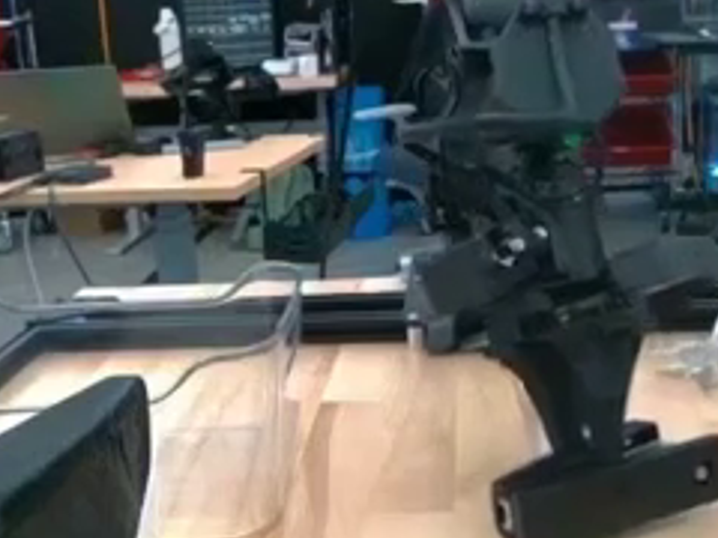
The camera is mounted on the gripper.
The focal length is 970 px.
1. Work out how far the surface at 91,201 is from the camera's viewpoint. Answer in centimeters. Spell it out.
Two hundred two centimetres
2. Depth estimate for the surface at 528,138, please. Answer in centimeters. Spell it out.
Forty-six centimetres
3. How far into the scene is the stapler at 614,491, counting from the camera? Answer in centimeters. Spell it out.
Forty-eight centimetres
4. Tell me how far into the scene the surface at 486,147 sits, measured from the camera. Answer in centimeters. Spell it out.
Forty-eight centimetres
